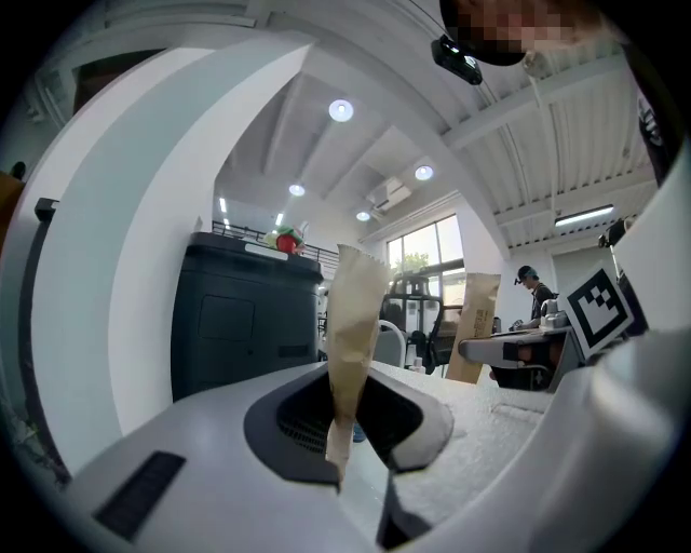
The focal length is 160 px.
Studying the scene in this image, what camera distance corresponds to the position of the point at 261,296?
0.47 meters

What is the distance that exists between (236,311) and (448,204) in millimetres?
6009

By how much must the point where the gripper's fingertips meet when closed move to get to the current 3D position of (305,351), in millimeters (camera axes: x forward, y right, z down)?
(433, -149, 208)

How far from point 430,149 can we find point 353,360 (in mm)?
1858

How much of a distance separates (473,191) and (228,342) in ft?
8.48

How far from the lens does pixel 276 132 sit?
3.53m

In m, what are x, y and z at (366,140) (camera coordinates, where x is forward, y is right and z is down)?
(3.839, 0.629, -3.946)

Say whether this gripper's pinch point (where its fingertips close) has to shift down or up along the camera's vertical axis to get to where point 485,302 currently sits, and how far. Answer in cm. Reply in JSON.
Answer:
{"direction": "up", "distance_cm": 2.2}

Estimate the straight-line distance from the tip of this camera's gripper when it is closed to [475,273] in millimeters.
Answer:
191

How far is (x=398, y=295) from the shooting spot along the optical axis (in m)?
1.16

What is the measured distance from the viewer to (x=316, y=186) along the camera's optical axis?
5.61 m

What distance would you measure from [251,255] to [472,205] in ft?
8.61

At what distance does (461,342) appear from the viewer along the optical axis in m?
0.17

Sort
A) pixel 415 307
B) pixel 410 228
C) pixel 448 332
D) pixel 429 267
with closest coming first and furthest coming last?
pixel 415 307 < pixel 448 332 < pixel 429 267 < pixel 410 228

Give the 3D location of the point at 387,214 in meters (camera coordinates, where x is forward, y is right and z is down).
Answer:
(6.130, 1.690, -2.550)

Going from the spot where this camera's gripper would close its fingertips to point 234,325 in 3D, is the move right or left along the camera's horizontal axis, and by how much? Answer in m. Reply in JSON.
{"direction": "left", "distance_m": 0.324}

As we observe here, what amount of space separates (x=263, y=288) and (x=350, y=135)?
17.074 feet

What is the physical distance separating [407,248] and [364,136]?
13.721 feet

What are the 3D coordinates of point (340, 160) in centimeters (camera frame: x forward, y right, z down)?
(455.0, -12.7, -378.1)

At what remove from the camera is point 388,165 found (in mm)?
4547

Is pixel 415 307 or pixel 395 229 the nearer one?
pixel 415 307

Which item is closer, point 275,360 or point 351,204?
point 275,360

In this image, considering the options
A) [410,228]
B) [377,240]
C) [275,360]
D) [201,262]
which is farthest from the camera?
[377,240]

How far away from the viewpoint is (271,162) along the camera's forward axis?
4583 mm

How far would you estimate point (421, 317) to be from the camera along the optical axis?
116.5 centimetres

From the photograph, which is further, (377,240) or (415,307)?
(377,240)

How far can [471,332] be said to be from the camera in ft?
0.56
